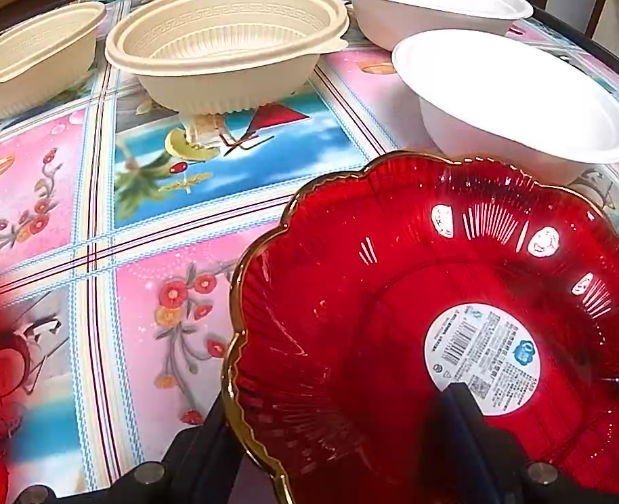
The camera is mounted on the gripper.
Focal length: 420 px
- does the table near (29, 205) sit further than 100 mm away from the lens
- yes
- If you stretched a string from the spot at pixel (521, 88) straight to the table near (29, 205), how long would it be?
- 296 mm
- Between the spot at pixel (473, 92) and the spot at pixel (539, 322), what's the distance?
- 151 mm
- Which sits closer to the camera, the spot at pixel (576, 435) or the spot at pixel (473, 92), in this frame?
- the spot at pixel (576, 435)
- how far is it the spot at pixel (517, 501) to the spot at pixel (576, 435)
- 72 mm
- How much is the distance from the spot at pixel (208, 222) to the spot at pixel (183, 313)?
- 46 mm
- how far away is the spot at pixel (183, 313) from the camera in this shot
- 150 mm
